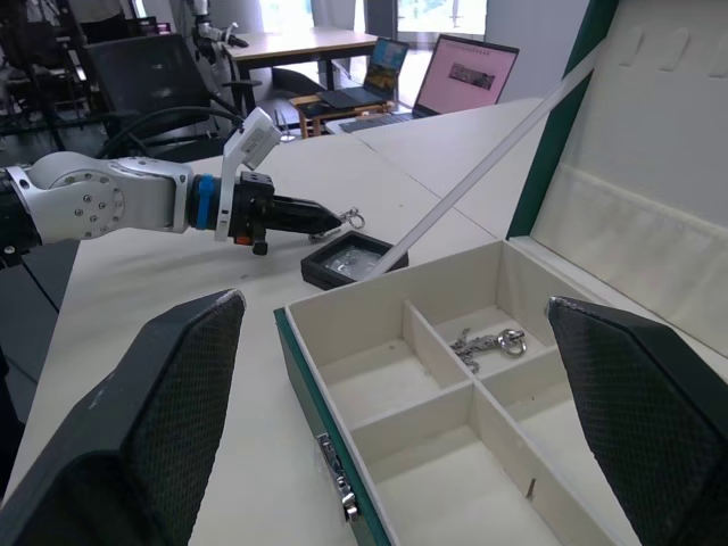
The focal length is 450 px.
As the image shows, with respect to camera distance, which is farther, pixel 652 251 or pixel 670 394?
pixel 652 251

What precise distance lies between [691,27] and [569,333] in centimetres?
22.5

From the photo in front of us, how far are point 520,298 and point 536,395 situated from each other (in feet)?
0.24

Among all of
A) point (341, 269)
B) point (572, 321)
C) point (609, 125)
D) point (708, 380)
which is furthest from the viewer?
point (341, 269)

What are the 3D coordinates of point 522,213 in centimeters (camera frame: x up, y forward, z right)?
(4.2, 31.6, 11.3)

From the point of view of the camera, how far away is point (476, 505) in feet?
0.72

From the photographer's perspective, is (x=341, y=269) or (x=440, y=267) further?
(x=341, y=269)

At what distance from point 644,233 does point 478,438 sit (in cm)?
15.0

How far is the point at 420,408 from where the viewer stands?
0.762 ft

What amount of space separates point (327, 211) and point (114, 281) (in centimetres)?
20.5

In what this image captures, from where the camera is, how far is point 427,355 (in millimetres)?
292

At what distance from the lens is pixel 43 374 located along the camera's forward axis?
31.9 centimetres

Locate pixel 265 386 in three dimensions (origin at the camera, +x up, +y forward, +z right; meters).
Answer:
(-0.076, 0.300, -0.066)

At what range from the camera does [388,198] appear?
53.0cm

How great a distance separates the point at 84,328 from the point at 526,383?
0.33 metres

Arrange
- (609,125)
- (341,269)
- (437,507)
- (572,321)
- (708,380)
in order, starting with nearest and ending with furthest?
(708,380) < (572,321) < (437,507) < (609,125) < (341,269)

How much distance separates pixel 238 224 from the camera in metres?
0.39

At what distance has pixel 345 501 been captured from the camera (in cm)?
17.4

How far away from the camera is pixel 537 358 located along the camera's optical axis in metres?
0.26

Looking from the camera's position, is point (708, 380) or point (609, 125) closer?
point (708, 380)

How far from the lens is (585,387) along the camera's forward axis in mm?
88

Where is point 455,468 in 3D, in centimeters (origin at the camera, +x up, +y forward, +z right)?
(-10.4, 23.7, 4.9)

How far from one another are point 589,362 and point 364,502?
0.12 meters
